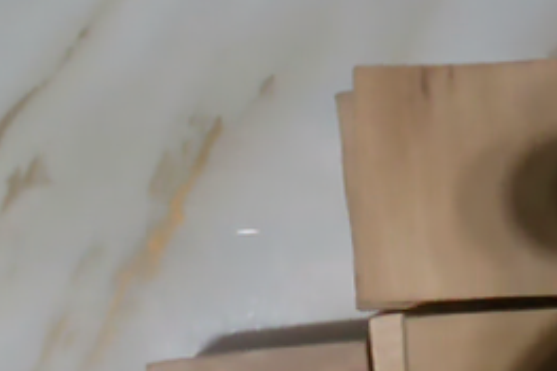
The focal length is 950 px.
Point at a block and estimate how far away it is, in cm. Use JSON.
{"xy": [464, 134], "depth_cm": 20.0}
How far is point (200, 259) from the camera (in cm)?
30.8
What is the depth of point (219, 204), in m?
0.309
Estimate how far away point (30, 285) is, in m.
0.308
